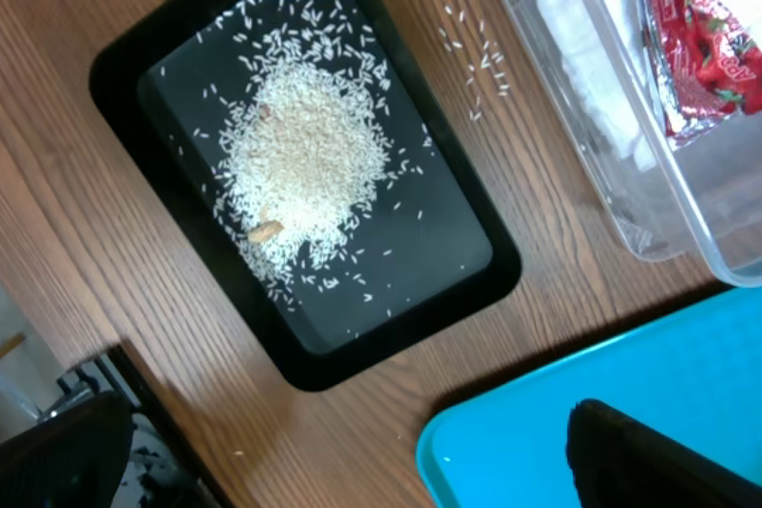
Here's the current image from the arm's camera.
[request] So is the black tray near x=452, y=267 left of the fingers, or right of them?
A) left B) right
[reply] B
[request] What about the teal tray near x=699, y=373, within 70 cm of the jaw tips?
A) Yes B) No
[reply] A
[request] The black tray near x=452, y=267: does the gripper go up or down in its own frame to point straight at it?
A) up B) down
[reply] B
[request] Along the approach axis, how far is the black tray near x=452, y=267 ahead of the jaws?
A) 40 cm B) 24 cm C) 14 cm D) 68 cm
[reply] B
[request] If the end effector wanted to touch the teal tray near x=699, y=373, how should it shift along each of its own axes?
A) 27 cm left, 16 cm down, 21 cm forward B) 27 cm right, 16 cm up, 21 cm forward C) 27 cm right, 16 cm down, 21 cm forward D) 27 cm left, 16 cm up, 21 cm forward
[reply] C
